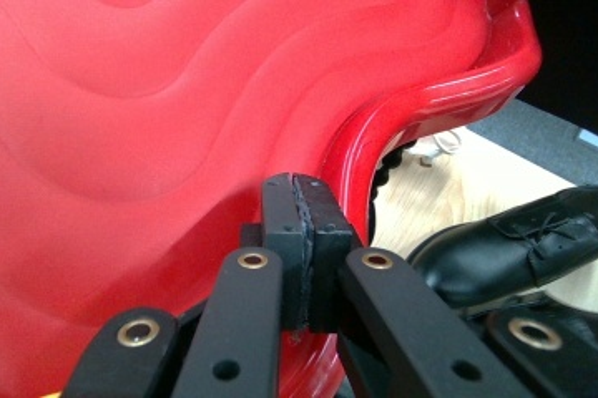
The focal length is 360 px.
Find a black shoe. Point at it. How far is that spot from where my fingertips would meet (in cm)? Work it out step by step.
Where the fingertips would meet: pixel (288, 205), depth: about 11.2 cm
Black shoe: pixel (510, 249), depth: about 38.6 cm
Forward = object depth - fingertip depth = 38.6 - 11.2 = 27.4 cm
Right of the fingertips: about 26.5 cm
Down from the fingertips: about 5.2 cm
Straight-line distance = sqrt(forward^2 + right^2 + down^2) = sqrt(27.4^2 + 26.5^2 + 5.2^2) = 38.5 cm
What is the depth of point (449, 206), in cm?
49.1
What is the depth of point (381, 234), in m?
0.462
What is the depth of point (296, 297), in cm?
8.5
